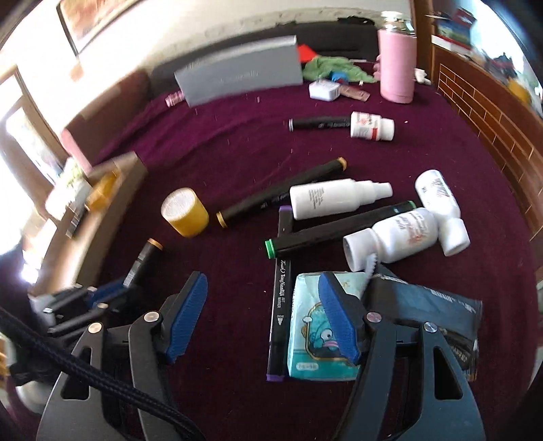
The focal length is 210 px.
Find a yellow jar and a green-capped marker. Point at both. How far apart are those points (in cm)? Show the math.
Yellow jar: pixel (185, 212), depth ≈ 18.4 cm
Green-capped marker: pixel (339, 231), depth ≈ 15.5 cm
Gap across the image ≈ 13.2 cm
Depth gap = 18.4 - 15.5 = 2.9 cm
Straight-line distance = √(gap across the image² + depth gap²) = √(13.2² + 2.9²) = 13.5 cm
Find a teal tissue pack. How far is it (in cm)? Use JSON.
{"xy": [319, 339], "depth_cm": 11.0}
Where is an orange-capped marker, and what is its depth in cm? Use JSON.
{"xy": [282, 193], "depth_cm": 19.6}
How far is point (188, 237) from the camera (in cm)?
20.5
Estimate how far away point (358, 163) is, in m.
0.209
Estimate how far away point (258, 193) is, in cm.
19.9
